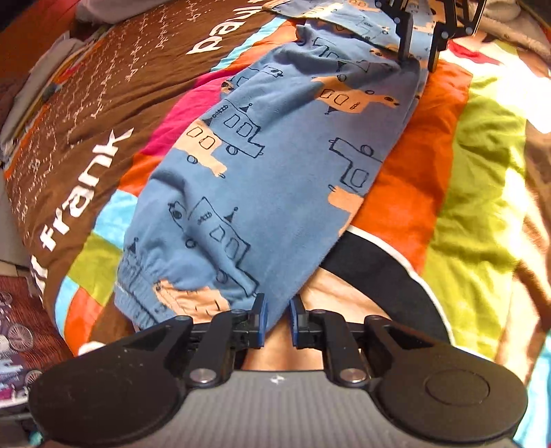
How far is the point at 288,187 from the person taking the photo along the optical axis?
7.28 inches

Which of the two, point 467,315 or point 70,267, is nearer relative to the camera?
point 467,315

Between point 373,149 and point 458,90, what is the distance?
15.4 centimetres

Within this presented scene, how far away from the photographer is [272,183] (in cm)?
18.8

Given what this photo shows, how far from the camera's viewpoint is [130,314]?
0.156m

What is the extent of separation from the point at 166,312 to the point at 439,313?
0.592 ft

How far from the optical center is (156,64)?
340 millimetres

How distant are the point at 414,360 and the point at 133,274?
0.179 metres

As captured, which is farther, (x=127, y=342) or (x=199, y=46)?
(x=199, y=46)

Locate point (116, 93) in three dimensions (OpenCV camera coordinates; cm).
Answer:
(-30.4, -27.2, 34.8)

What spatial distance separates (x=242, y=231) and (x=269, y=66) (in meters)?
0.196

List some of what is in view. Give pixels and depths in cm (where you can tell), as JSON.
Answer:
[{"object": "bicycle-print fabric", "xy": [17, 331]}, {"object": "patchwork bedspread", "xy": [430, 165], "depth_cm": 17.3}]

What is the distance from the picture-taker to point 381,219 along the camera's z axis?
0.566 ft

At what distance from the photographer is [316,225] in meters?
0.173

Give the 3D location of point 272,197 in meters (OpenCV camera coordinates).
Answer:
(-0.005, -0.030, 0.183)

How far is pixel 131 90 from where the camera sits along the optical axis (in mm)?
332

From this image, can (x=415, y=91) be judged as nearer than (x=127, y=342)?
No

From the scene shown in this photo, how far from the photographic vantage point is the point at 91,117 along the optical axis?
1.121ft
